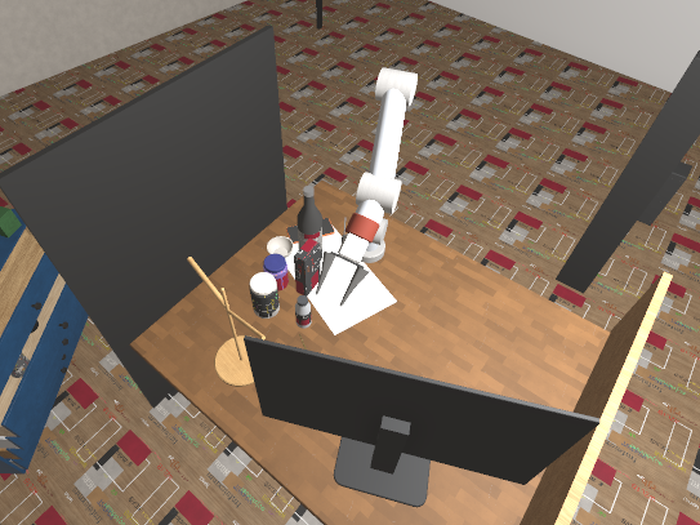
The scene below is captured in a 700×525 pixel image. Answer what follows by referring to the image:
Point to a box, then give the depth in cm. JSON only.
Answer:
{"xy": [307, 267], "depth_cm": 137.1}

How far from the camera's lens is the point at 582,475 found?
933mm

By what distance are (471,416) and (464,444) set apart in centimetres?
14.0

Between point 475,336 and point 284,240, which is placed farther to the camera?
point 284,240

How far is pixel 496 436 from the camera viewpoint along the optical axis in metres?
0.930

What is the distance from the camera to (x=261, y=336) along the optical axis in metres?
1.014

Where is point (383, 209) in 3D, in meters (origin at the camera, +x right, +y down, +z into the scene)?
(0.077, -0.128, 1.164)

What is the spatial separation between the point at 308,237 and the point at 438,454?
69.2 centimetres

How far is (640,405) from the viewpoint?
2.171 meters

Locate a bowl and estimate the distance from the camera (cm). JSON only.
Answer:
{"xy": [280, 245], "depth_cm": 158.7}

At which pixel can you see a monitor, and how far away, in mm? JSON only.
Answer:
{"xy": [400, 409], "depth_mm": 936}

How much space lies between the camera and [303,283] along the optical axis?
55.93 inches

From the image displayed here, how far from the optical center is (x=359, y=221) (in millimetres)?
1149

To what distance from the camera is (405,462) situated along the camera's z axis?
118.4 centimetres

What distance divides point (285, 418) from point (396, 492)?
0.307 m

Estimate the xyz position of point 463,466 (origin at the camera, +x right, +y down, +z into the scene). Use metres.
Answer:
(0.243, 0.445, 1.090)

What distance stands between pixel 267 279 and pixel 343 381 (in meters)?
0.528

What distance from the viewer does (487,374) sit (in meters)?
1.351

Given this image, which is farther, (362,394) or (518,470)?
(518,470)

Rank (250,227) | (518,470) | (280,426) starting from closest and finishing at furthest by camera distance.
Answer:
(518,470) < (280,426) < (250,227)
